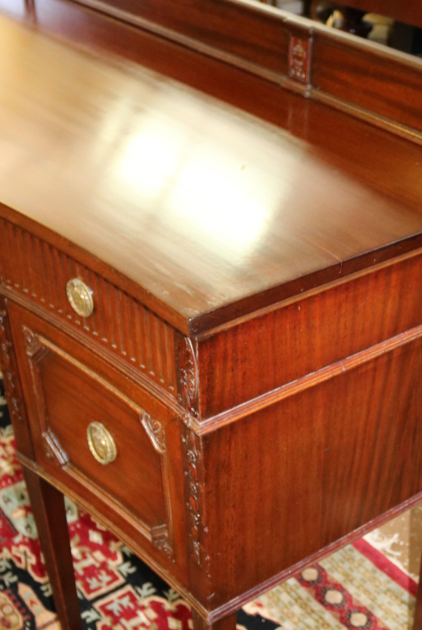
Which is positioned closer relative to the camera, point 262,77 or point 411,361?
point 411,361

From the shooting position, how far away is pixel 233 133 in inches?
61.6

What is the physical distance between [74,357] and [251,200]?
36cm

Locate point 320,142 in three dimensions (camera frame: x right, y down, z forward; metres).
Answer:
(0.18, -0.28, 1.53)

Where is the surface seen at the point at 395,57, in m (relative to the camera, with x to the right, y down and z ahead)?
(0.29, -0.41, 1.50)

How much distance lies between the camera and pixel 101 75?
1.83 metres

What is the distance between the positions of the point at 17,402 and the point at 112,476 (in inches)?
11.0

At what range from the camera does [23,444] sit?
1717mm

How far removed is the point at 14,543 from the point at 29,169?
122 centimetres

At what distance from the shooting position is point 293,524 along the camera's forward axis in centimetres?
142

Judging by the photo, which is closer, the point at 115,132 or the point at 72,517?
the point at 115,132

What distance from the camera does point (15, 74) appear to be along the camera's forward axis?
6.03 ft

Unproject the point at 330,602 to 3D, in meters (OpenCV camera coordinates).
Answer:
(0.28, 0.67, 2.13)

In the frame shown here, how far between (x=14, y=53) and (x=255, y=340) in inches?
41.4

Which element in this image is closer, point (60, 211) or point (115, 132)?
point (60, 211)

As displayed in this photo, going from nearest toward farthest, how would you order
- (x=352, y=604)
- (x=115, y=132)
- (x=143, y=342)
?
1. (x=143, y=342)
2. (x=115, y=132)
3. (x=352, y=604)

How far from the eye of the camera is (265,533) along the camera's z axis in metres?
1.37

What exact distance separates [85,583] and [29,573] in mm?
145

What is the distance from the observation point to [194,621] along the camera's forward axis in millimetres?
1440

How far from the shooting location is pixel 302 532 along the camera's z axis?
1.44 m

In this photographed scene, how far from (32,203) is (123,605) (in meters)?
1.17

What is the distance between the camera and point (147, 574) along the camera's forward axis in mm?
2244

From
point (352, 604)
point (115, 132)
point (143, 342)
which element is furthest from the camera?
point (352, 604)
